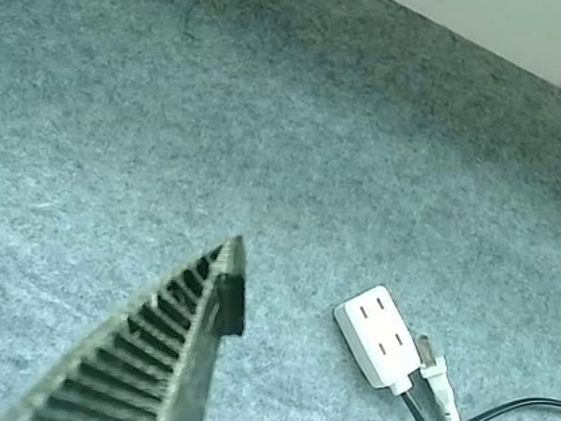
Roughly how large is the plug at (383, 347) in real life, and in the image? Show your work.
Physical span ≈ 5.6 cm
Opposite edges: (358, 296), (404, 390)
Apparent span = sqrt((404 - 358)^2 + (390 - 296)^2) = 105 px
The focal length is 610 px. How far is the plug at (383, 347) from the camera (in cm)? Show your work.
Depth = focal length * physical span / apparent span = 610 * 5.6 / 105 = 32.5 cm
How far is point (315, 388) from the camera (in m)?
0.337
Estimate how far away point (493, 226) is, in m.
0.421
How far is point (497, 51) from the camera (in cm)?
48.4
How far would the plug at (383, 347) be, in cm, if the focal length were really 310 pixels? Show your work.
Depth = focal length * physical span / apparent span = 310 * 5.6 / 105 = 16.5 cm
